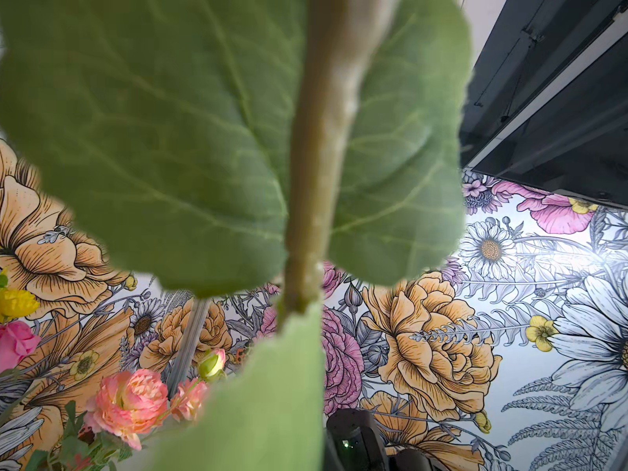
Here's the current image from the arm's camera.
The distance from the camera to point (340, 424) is 400 mm.
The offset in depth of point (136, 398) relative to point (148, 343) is -466 mm.
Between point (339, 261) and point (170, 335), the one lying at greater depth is point (170, 335).
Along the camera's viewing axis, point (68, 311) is 470 mm out.
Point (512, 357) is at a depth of 673 mm.
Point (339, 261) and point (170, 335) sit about 900 mm from each other.
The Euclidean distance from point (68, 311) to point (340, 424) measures 535 mm.
